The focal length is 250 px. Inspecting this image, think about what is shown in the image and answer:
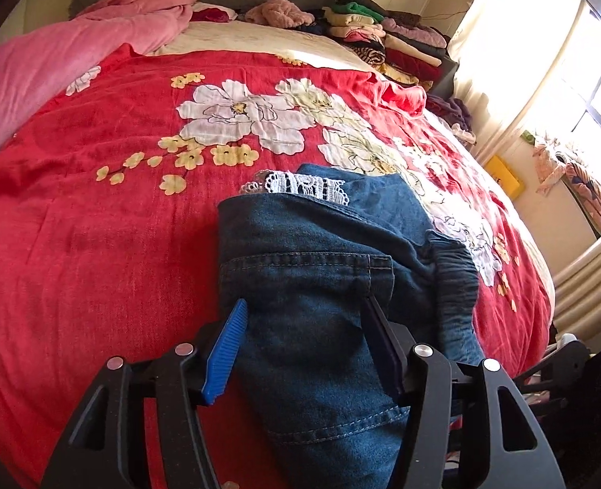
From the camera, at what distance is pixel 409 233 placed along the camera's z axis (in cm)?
19.3

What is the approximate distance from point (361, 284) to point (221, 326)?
0.07 m

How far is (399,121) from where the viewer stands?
16.33 inches

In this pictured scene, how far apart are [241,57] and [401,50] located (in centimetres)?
155.1

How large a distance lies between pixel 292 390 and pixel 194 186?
0.527 ft

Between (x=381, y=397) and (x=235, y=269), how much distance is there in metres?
0.10

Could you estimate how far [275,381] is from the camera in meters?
0.10

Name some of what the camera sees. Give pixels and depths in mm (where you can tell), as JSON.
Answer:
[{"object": "folded blue denim pants", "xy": [323, 276], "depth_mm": 121}, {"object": "red flowered bedspread", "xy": [102, 227], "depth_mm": 138}, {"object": "pink quilt", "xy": [62, 51]}]

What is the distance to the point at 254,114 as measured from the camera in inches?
10.16

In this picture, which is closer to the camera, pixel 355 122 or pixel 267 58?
pixel 355 122

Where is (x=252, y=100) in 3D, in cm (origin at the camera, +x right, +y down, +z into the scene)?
(-6.2, -18.4, 27.5)

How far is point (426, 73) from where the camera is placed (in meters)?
1.34

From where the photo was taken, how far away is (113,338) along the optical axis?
0.10 m

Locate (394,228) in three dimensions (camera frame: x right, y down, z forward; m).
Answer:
(0.073, -0.013, 0.183)

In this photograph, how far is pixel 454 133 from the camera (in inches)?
47.14

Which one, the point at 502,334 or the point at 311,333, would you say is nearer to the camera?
the point at 311,333

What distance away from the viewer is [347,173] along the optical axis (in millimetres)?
215

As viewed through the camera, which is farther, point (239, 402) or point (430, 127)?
point (430, 127)
